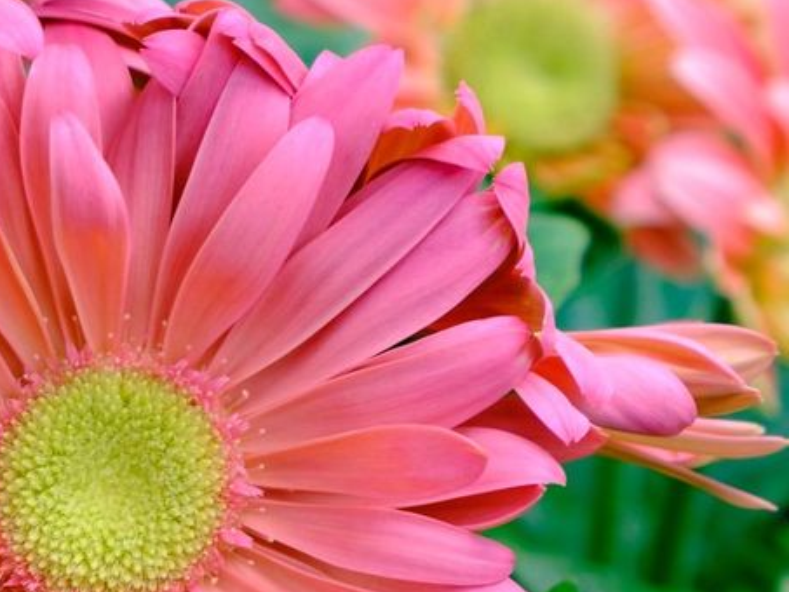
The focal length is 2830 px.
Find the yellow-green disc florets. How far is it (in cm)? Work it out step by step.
Position in the image: (108, 488)
Edges: (18, 568), (201, 404)
Apparent size = √((201 - 18)² + (568 - 404)²) = 246 px
Actual size ≈ 2.4 cm
Depth = focal length × actual size / apparent size = 2830 × 2.4 / 246 = 27.6 cm
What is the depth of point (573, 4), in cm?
50.0
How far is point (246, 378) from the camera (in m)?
0.273
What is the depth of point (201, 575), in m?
0.275
